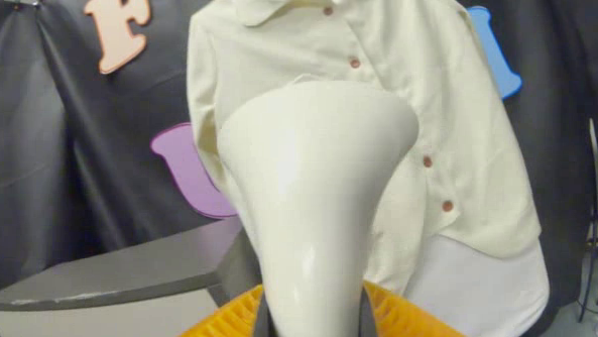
How much farther pixel [177, 53] is than pixel [221, 46] from the camera: 34.2 cm.
From the viewpoint of this photo, pixel [427, 169] is 39.2 cm away.
The real-world distance between pixel [177, 53] and pixel [295, 71] is approximately 48.6 cm.
Pixel [295, 71] has a depth from the camera of 39.5 cm.
The distance from the camera to pixel [360, 29] is 40.0 cm.
Pixel [508, 132] is at a depth of 39.2 cm.
The range from the camera to pixel [447, 193] is 39.2 cm.
